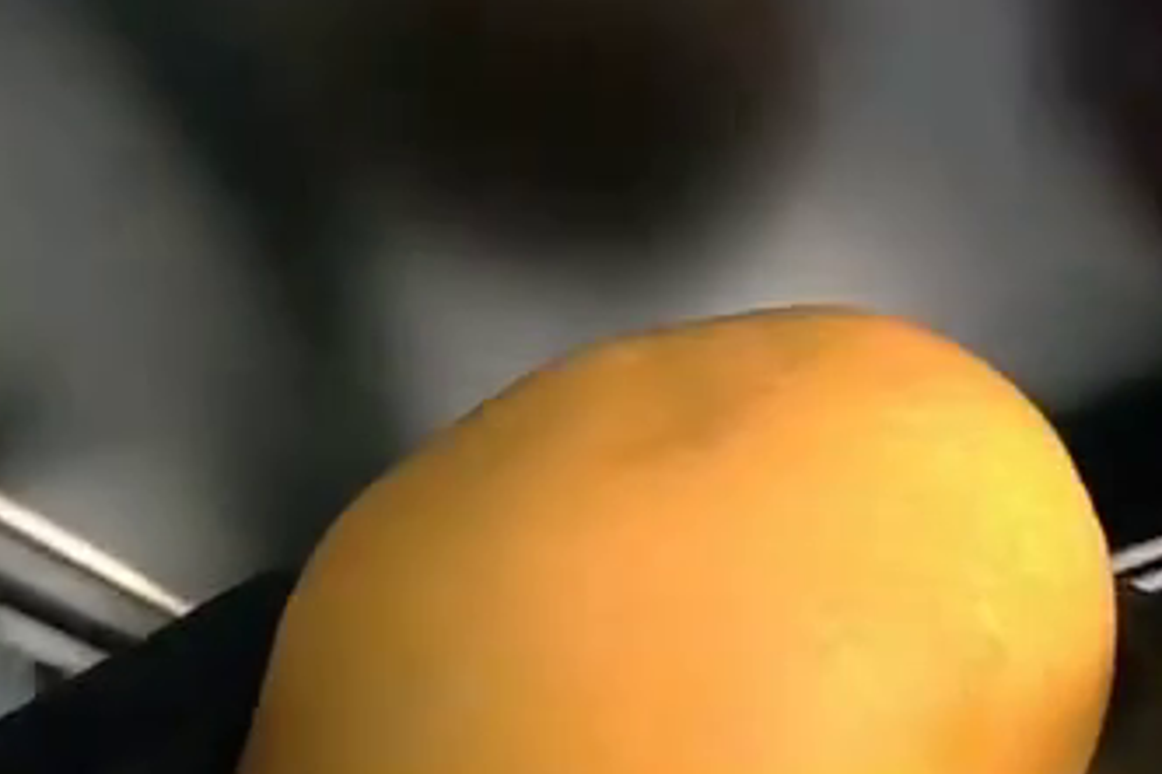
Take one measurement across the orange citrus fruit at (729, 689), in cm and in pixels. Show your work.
True size ≈ 6.0 cm
Edge pixels: (264, 689), (1111, 689)
Size in pixels = 1111 − 264 = 847 px
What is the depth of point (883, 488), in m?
0.072
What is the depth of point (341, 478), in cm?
16.2
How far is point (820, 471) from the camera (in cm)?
7.2
